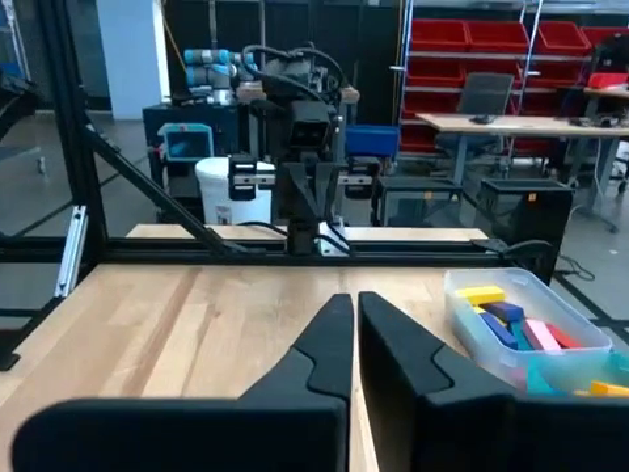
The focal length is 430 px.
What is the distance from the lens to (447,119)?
133.81 inches

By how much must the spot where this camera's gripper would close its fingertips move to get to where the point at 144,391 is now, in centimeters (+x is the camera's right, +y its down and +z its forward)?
(-19.6, 15.1, 35.2)

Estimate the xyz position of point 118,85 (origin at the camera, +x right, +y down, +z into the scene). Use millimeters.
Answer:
(-2147, -1643, 4624)

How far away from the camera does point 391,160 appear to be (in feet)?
12.939

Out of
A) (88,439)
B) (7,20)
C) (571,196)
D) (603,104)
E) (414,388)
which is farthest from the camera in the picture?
(7,20)

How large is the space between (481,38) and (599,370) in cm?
438.0

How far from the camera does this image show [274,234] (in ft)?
2.892

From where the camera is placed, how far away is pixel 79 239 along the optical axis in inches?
26.94

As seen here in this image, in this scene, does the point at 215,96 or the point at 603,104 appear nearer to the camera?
the point at 215,96

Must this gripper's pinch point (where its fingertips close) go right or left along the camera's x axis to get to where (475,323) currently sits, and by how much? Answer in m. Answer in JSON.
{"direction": "right", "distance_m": 0.183}

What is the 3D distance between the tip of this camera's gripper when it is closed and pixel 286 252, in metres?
0.653

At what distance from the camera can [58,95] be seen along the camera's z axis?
0.637 m

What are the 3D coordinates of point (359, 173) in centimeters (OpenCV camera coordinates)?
(5.7, -7.9, 54.2)

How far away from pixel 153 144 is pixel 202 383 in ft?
8.180

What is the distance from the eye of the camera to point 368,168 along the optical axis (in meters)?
0.547

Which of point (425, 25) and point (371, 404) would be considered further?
point (425, 25)

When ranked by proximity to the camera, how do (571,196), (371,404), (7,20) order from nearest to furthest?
(371,404) < (571,196) < (7,20)

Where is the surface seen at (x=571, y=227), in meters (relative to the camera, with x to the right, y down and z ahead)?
(2.028, -0.067, 3.351)

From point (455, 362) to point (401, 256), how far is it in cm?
70.3

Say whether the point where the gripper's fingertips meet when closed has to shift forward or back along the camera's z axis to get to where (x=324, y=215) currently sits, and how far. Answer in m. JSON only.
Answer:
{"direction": "forward", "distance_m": 0.376}

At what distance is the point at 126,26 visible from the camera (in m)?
4.397

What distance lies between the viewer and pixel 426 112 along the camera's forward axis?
13.957ft

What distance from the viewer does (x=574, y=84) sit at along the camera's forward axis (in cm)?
399.7

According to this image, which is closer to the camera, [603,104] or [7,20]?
[603,104]

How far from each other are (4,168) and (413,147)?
4.121 m

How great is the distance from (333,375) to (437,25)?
4.641 m

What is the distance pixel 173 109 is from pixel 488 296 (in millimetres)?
2463
